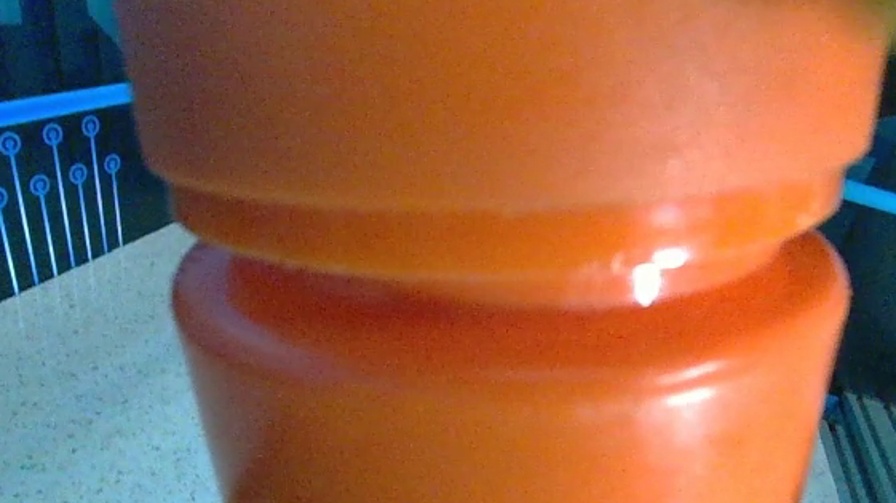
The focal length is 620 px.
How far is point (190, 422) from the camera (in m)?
0.437
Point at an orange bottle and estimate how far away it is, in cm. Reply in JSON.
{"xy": [510, 313], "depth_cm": 4.4}
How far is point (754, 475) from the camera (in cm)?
4.9
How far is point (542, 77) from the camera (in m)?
0.037
